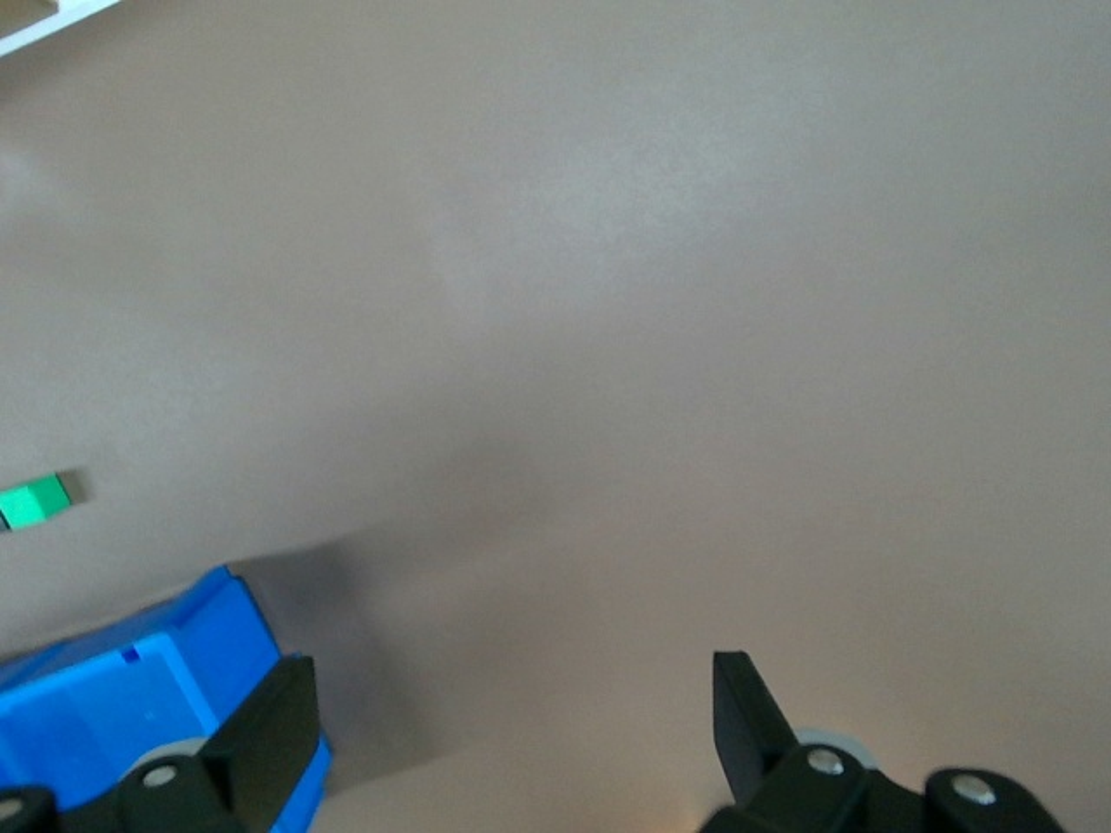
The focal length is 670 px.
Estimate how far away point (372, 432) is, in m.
0.644
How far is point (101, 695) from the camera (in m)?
0.688
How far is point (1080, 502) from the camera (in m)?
0.665
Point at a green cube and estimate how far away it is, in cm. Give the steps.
Location: (35, 504)
Opposite edges: (28, 483), (41, 522)
Apparent size = √((41 − 28)² + (522 − 483)²) = 41 px
Physical size ≈ 3.9 cm
Distance = focal length × physical size ÷ apparent size = 670 × 3.9 ÷ 41 = 63.7 cm
